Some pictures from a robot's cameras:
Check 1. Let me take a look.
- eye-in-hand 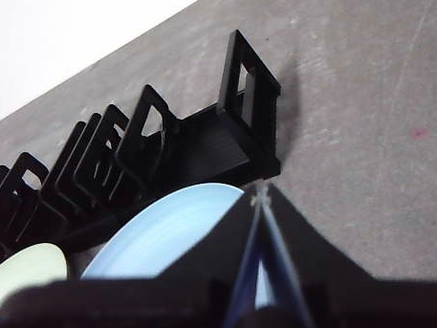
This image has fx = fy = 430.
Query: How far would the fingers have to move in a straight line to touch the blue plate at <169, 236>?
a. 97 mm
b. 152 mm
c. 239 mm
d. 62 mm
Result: c
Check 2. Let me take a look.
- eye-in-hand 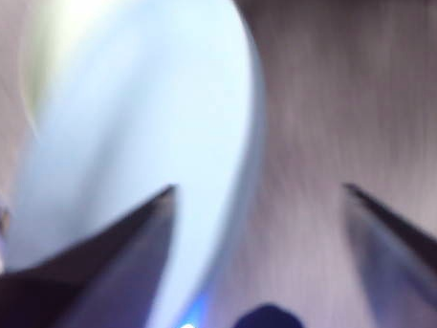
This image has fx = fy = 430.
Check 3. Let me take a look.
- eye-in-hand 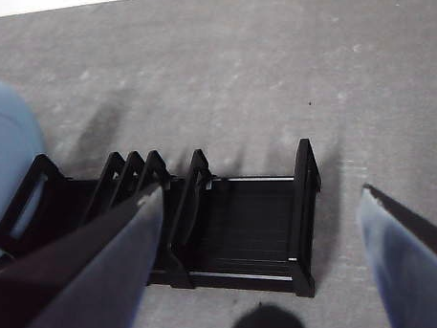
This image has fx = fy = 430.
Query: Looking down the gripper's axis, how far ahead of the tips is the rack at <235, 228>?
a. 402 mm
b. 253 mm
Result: b
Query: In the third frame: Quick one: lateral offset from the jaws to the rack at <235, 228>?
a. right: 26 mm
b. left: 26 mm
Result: b
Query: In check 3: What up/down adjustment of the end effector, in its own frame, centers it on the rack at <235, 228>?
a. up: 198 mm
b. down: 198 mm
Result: b
